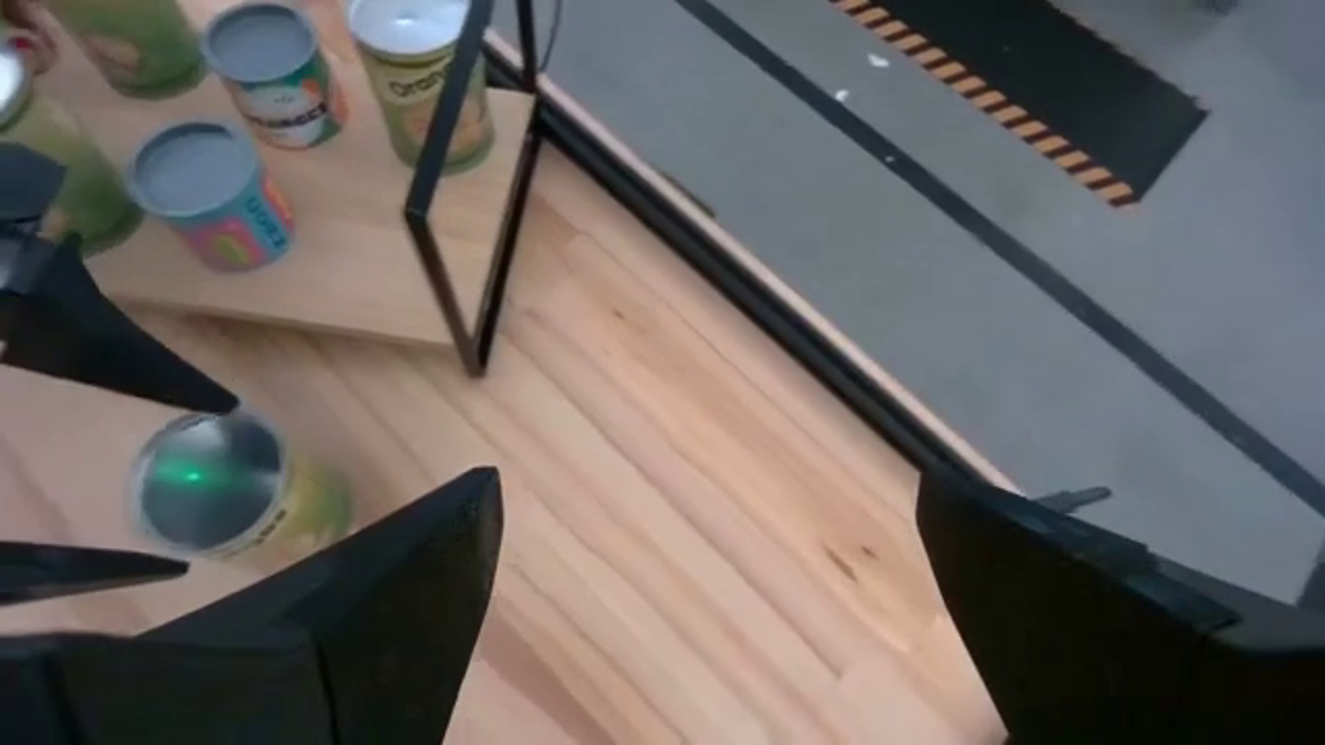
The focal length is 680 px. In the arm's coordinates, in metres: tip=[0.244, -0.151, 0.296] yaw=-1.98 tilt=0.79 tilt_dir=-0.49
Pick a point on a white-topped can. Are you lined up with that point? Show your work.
White-topped can: pixel (406, 32)
Going straight down, the gripper lands at: (631, 630)
Error right in the image ~ -0.132 m
Error up in the image ~ 0.285 m
Image right, in the arm's axes = (cos(yaw), sin(yaw)) = (cos(-1.98), sin(-1.98)) = (-0.398, -0.917)
Image up, in the arm's axes = (-sin(yaw), cos(yaw)) = (0.917, -0.398)
Move = error right * image right + error up * image up = -0.132 * (-0.398, -0.917) + 0.285 * (0.917, -0.398) = (0.314, 0.008) m
Goal = tip + move = (0.244, -0.151) + (0.314, 0.008) = (0.558, -0.143) m
Distance to move = sqrt(0.314**2 + 0.008**2) = 0.314 m
Lined up (within 0.02 m)? 0.314 >= 0.02, so no
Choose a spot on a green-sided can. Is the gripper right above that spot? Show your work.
Green-sided can: pixel (232, 497)
Going straight down, the gripper lands at: (631, 630)
Error right in the image ~ -0.187 m
Error up in the image ~ 0.047 m
Image right, in the arm's axes = (cos(yaw), sin(yaw)) = (cos(-1.98), sin(-1.98)) = (-0.398, -0.917)
Image up, in the arm's axes = (-sin(yaw), cos(yaw)) = (0.917, -0.398)
Move = error right * image right + error up * image up = -0.187 * (-0.398, -0.917) + 0.047 * (0.917, -0.398) = (0.118, 0.153) m
Goal = tip + move = (0.244, -0.151) + (0.118, 0.153) = (0.362, 0.002) m
Distance to move = sqrt(0.118**2 + 0.153**2) = 0.193 m
Lined up (within 0.02 m)? 0.193 >= 0.02, so no
